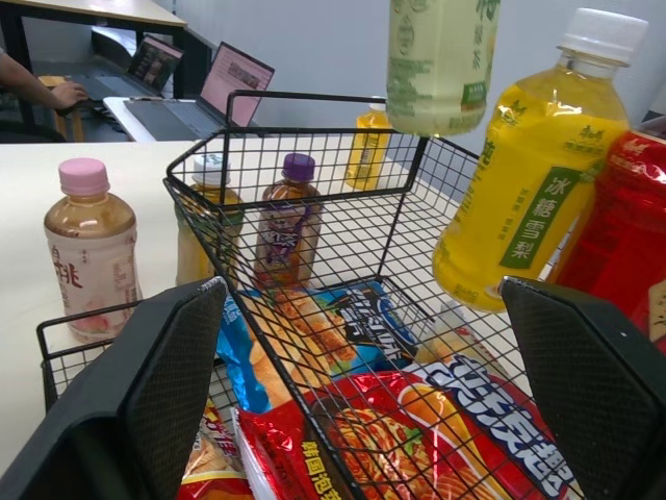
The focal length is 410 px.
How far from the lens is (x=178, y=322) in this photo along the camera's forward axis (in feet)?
0.237

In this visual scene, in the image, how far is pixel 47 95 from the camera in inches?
42.40

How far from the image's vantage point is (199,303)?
82 mm

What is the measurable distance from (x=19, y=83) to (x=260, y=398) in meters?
1.182

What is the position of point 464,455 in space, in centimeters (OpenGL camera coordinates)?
(6.8, -10.6, -21.3)

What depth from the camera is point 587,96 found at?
170 millimetres

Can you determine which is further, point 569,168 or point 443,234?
point 443,234

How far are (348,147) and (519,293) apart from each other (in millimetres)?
728

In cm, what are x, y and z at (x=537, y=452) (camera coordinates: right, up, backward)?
(11.2, -11.0, -22.5)

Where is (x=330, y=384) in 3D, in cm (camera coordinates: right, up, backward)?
(-0.4, -8.0, -25.0)

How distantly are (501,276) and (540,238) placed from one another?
0.027 meters

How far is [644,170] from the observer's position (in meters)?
0.151

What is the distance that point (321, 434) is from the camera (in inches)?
4.70

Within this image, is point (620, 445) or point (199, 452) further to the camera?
point (199, 452)

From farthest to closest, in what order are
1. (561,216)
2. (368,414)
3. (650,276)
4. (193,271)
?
(193,271)
(368,414)
(561,216)
(650,276)

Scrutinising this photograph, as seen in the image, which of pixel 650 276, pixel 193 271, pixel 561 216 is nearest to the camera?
pixel 650 276

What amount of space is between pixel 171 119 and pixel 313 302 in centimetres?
98.0

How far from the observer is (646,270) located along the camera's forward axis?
0.504 ft

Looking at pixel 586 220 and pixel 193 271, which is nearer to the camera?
pixel 586 220

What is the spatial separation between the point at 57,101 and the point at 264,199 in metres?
1.112

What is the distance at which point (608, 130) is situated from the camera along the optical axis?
0.549ft

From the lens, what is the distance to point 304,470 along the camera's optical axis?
20.3 centimetres

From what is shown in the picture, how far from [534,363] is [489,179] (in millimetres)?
129
